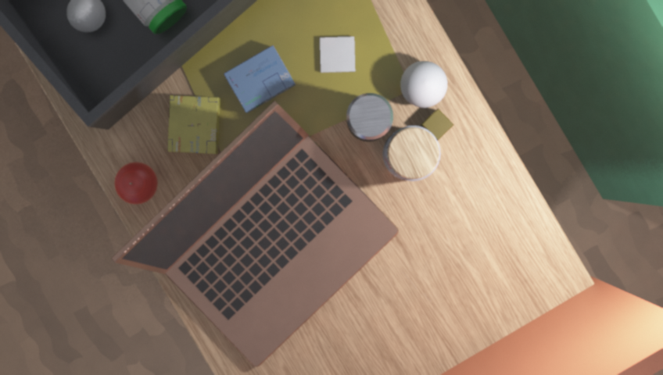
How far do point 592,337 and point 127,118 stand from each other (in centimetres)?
75.8

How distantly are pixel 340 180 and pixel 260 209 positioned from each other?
12.9 centimetres

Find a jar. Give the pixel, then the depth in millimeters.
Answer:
(411, 153), 1398 millimeters

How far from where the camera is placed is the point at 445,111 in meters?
1.506

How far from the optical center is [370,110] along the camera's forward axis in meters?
1.383

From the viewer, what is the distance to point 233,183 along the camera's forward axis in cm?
142.0

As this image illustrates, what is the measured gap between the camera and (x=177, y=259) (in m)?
1.493

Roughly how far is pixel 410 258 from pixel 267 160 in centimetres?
26.9

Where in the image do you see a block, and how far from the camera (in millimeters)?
(437, 124), 1472 millimeters

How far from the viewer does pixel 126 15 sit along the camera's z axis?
1505 mm

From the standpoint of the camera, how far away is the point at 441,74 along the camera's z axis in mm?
1446

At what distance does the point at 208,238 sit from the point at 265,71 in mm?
269

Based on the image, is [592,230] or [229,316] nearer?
[229,316]

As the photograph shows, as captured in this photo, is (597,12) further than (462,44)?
No

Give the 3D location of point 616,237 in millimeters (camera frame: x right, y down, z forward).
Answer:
(663, 117, 2290)

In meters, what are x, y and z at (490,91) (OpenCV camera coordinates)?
(0.370, -0.224, 2.288)

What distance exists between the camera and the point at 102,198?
2309mm

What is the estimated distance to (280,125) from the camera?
4.519 feet

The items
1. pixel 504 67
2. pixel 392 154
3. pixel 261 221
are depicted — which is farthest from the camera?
pixel 504 67
